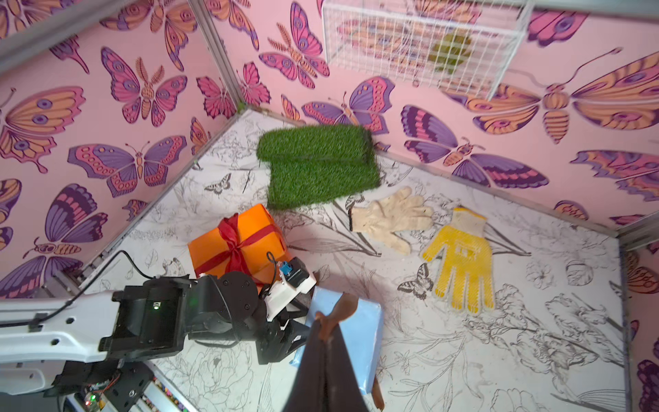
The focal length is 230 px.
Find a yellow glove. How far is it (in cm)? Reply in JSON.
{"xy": [460, 263], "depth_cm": 52.9}
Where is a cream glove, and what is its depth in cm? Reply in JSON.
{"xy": [388, 217], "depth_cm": 60.2}
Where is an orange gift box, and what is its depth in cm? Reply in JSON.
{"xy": [235, 242], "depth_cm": 48.5}
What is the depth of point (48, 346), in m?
0.22
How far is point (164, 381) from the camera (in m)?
0.48
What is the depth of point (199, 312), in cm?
25.8
